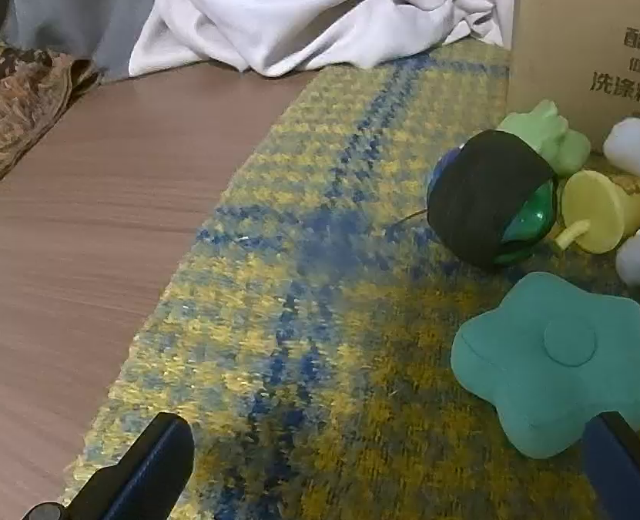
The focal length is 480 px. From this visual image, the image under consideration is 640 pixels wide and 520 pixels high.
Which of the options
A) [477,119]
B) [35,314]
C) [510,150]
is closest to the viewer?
[510,150]

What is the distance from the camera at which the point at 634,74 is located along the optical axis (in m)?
0.226

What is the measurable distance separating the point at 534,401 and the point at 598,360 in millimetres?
30

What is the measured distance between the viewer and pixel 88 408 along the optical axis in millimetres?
192

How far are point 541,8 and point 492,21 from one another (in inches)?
10.06

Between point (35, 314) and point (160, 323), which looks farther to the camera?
point (35, 314)

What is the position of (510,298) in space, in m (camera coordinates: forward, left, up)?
(0.171, -0.072, -0.015)

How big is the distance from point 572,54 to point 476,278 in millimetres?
157

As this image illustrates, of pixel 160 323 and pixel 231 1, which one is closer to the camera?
pixel 160 323

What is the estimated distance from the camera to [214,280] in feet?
0.769

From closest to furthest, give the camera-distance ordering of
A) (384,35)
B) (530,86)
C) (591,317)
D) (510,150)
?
(591,317) < (510,150) < (530,86) < (384,35)

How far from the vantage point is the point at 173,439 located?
9.9cm

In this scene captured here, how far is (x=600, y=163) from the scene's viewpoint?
26.6 cm

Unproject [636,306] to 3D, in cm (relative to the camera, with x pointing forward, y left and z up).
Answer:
(15.6, -12.4, -1.8)

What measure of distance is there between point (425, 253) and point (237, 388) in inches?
4.33

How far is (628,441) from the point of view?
0.263 ft

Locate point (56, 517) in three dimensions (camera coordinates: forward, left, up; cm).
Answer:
(6.7, 5.0, -4.5)

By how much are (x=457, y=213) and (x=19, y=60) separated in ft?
2.101

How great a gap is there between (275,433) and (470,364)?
0.249 feet

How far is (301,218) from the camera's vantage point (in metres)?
0.260

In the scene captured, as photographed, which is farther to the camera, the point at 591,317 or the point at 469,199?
the point at 469,199

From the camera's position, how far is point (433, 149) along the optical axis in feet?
0.972

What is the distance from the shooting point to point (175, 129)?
387 millimetres
